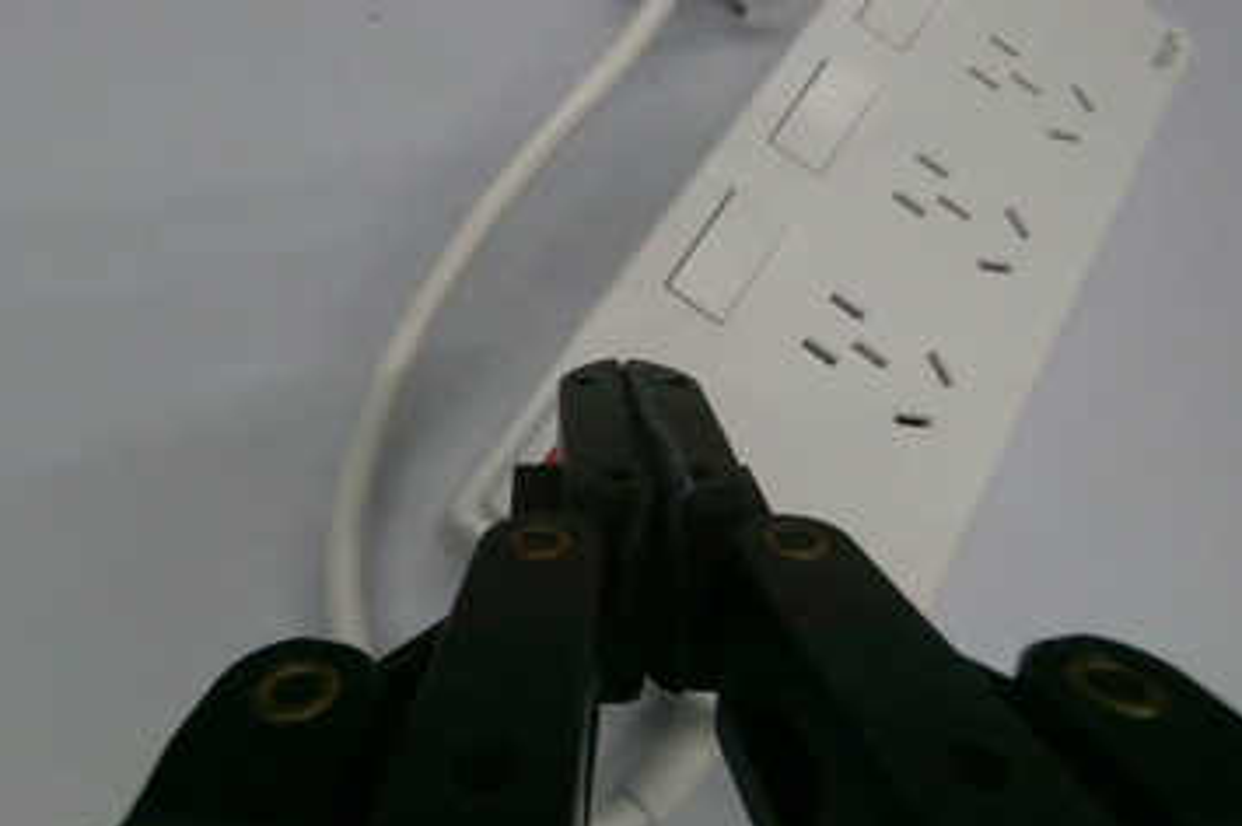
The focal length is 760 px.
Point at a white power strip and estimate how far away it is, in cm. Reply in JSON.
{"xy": [851, 281], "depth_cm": 16.0}
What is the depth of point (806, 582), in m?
0.07
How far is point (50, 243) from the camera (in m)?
0.16
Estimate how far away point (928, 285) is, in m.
0.16
